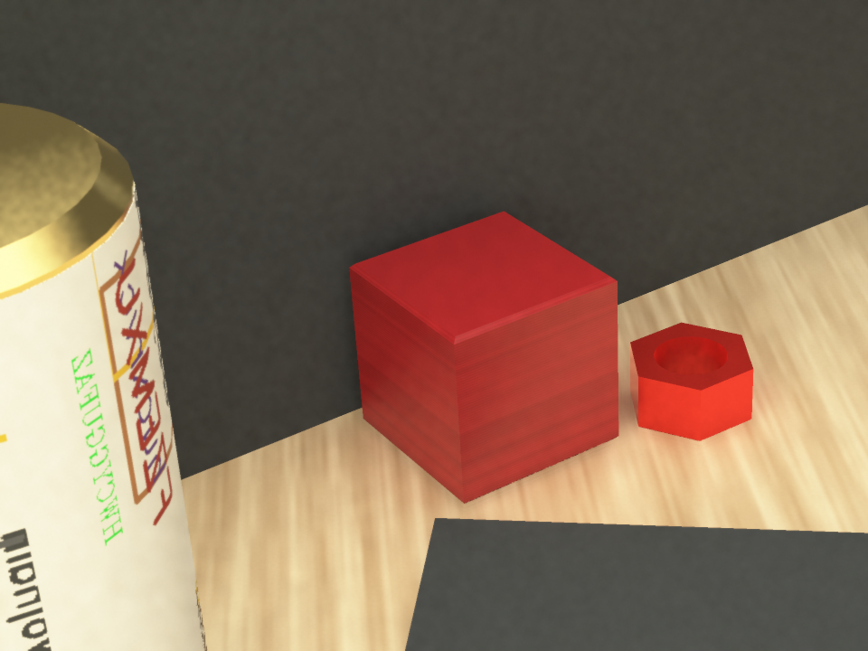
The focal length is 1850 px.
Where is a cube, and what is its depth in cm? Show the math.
Pixel: (486, 353)
Edge pixels: (448, 230), (533, 472)
Size in the image = sqrt((533 - 448)^2 + (472 - 230)^2) = 256 px
True size ≈ 5.7 cm
Distance = focal length * true size / size in the image = 1850 * 5.7 / 256 = 41.2 cm
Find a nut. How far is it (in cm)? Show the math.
Pixel: (691, 381)
Edge pixels: (630, 382), (752, 382)
Size in the image = 752 - 630 = 122 px
True size ≈ 2.7 cm
Distance = focal length * true size / size in the image = 1850 * 2.7 / 122 = 40.9 cm
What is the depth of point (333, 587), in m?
0.37
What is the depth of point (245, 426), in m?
0.41
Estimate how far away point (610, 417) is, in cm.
40.9
